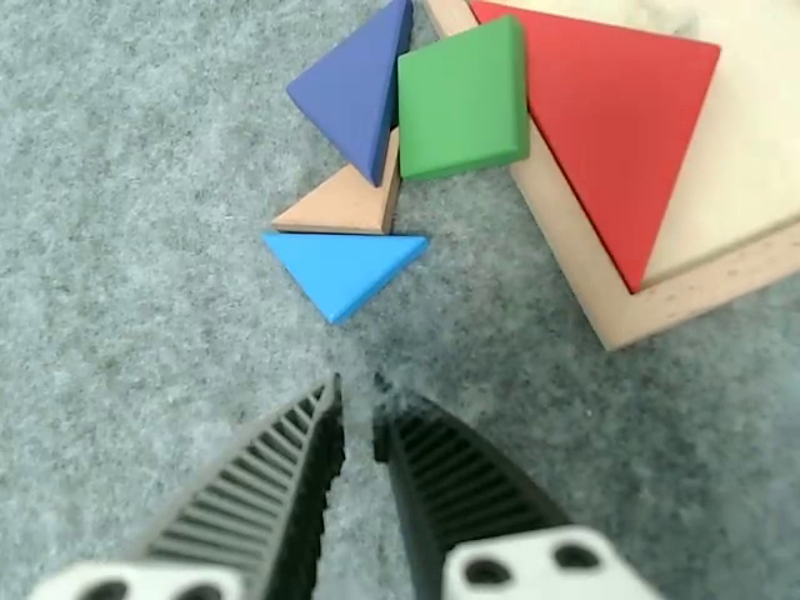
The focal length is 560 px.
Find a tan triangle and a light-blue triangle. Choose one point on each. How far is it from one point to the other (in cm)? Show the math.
Tan triangle: pixel (348, 206), depth ≈ 16.1 cm
Light-blue triangle: pixel (340, 265), depth ≈ 15.7 cm
Offset across the image ≈ 1.7 cm
Depth offset = 16.1 − 15.7 = 0.4 cm
Total distance = √(offset across the image² + depth offset²) = √(1.7² + 0.4²) = 1.7 cm
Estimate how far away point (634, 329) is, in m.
0.14
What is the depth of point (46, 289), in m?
0.19
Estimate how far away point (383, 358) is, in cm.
15.7
